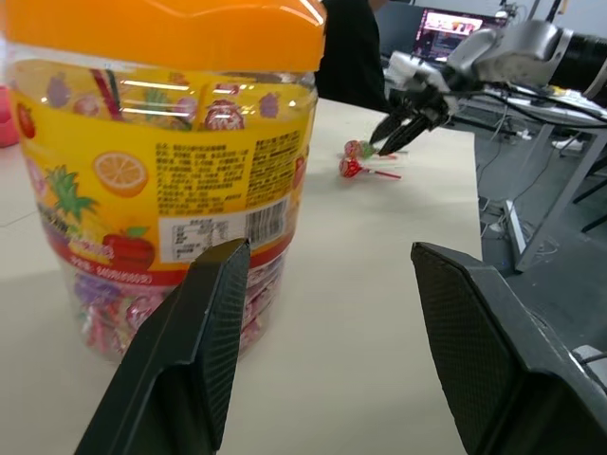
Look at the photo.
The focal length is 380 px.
What's the distance to the jar @ column 160, row 141 from the camera position? Tell me briefly.
Estimated at 123 millimetres.
how far apart the jar @ column 160, row 141 and the spot at pixel column 265, row 342
Tell me briefly.
~152 millimetres
Compute the norm of the vector from the spot at pixel column 111, row 84 to the spot at pixel column 101, row 26. Tell me briefly.
They're about 16 millimetres apart.
